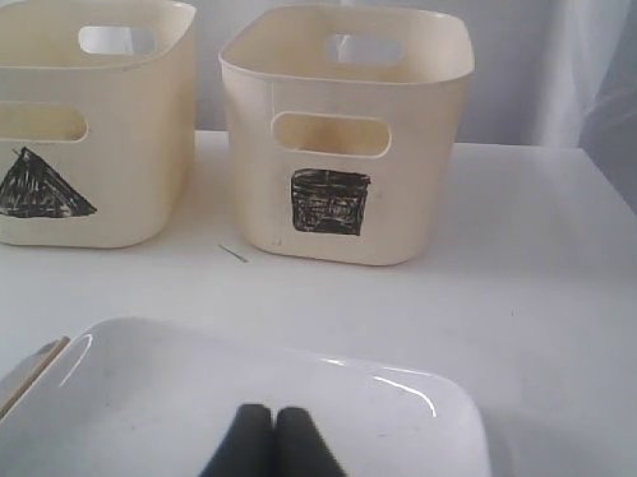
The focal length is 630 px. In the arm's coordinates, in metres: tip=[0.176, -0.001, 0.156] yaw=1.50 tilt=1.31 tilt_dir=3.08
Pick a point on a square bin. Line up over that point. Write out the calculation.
Square bin: at (321, 165)
Spot straight below the gripper: below the picture
Offset right in the picture ≈ 0.038 m
Offset up in the picture ≈ 0.358 m
Picture right, in the arm's axes = (cos(yaw), sin(yaw)) = (cos(1.50), sin(1.50)) = (0.071, 0.997)
Picture up, in the arm's axes = (-sin(yaw), cos(yaw)) = (-0.997, 0.071)
Move = offset right × picture right + offset up × picture up = 0.038 × (0.071, 0.997) + 0.358 × (-0.997, 0.071) = (-0.354, 0.063) m
Goal = tip + move = (0.176, -0.001) + (-0.354, 0.063) = (-0.178, 0.062) m
Length of the move = √((-0.354)² + 0.063²) = 0.360 m
Lined up already (within 0.02 m)? 0.360 ≥ 0.02, so no
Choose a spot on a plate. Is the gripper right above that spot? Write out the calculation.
Plate: at (114, 432)
Spot straight below the gripper: below the picture
Offset right in the picture ≈ -0.096 m
Offset up in the picture ≈ 0.174 m
Picture right, in the arm's axes = (cos(yaw), sin(yaw)) = (cos(1.50), sin(1.50)) = (0.071, 0.997)
Picture up, in the arm's axes = (-sin(yaw), cos(yaw)) = (-0.997, 0.071)
Move = offset right × picture right + offset up × picture up = -0.096 × (0.071, 0.997) + 0.174 × (-0.997, 0.071) = (-0.180, -0.083) m
Goal = tip + move = (0.176, -0.001) + (-0.180, -0.083) = (-0.004, -0.084) m
Length of the move = √((-0.180)² + (-0.083)²) = 0.198 m
Lined up (within 0.02 m)? 0.198 ≥ 0.02, so no
